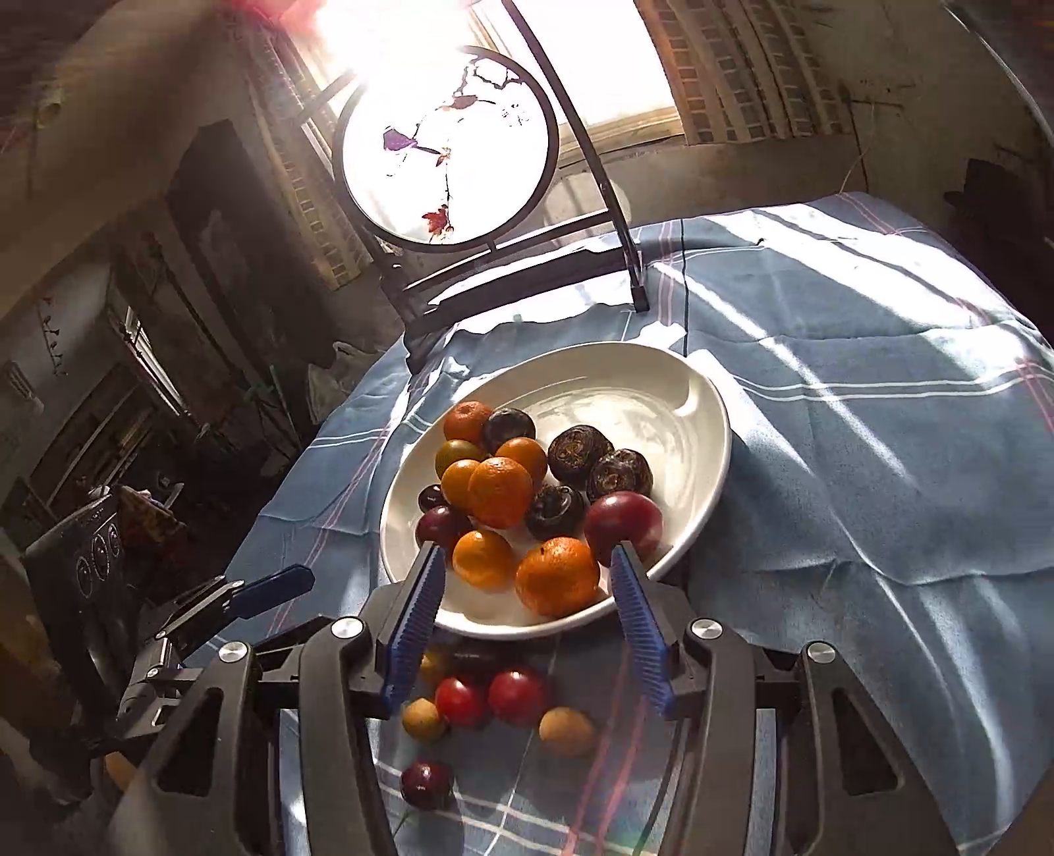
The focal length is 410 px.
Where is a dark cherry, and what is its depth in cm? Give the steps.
Position in the image: (506, 423)
Edges: (481, 437), (530, 418)
Apparent size = √((530 − 481)² + (437 − 418)²) = 53 px
Real size ≈ 4.1 cm
Depth = focal length × real size / apparent size = 410 × 4.1 / 53 = 31.7 cm
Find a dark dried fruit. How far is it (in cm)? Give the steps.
Position in the image: (624, 467)
Edges: (588, 477), (651, 471)
Apparent size = √((651 − 588)² + (477 − 471)²) = 63 px
Real size ≈ 3.8 cm
Depth = focal length × real size / apparent size = 410 × 3.8 / 63 = 24.7 cm
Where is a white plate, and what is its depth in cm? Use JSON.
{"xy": [649, 402], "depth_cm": 29.8}
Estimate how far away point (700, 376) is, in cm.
25.7
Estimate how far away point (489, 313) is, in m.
0.603
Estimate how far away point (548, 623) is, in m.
0.179
